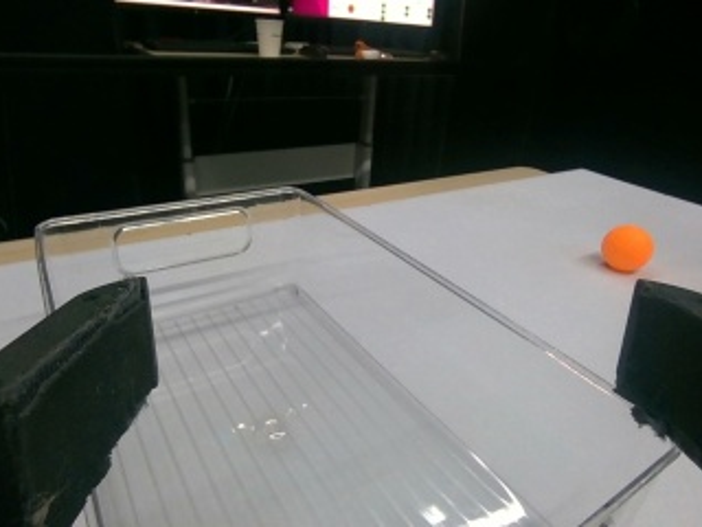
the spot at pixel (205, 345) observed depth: 294mm
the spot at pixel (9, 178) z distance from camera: 1329mm
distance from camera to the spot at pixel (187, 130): 1588mm
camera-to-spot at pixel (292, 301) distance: 345mm
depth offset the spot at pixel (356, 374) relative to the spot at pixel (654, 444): 113mm
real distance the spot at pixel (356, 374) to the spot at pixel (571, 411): 124mm
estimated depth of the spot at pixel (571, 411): 187mm
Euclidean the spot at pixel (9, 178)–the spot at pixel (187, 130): 535mm
